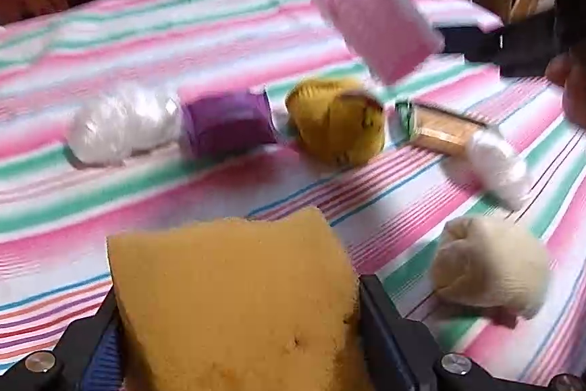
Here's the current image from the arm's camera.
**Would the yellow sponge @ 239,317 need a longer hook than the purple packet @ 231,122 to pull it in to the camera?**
no

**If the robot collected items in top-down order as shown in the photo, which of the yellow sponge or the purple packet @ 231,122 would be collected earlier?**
the purple packet

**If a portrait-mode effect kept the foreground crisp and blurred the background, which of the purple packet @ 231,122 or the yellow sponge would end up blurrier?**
the purple packet

